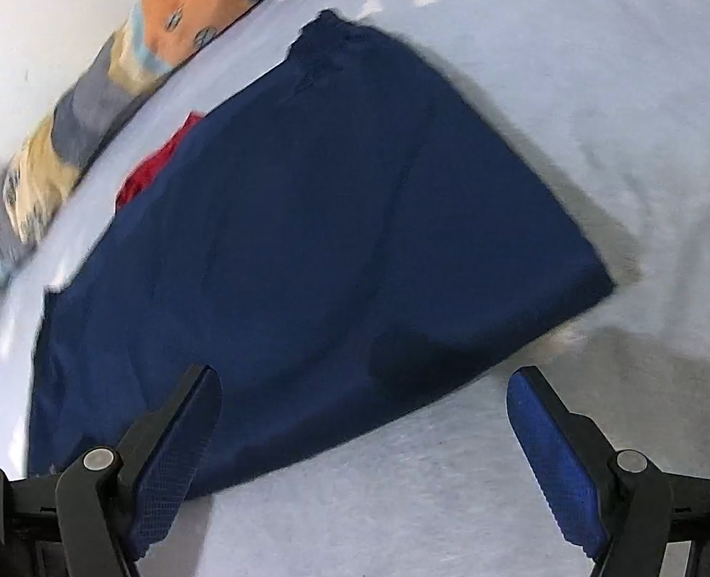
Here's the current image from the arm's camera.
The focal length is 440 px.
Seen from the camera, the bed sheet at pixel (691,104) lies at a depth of 13.8 centimetres.
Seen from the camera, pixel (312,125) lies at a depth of 27.4 centimetres.
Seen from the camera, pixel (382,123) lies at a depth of 22.8 centimetres.
